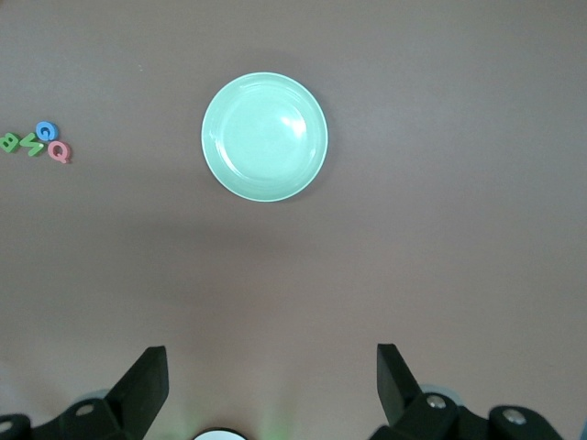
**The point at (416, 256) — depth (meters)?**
0.612

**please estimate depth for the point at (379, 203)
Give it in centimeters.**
59.5

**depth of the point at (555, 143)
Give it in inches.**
22.2

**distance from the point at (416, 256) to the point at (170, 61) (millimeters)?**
517

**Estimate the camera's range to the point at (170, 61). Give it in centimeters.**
55.9

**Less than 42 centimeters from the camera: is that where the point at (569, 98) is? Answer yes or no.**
no

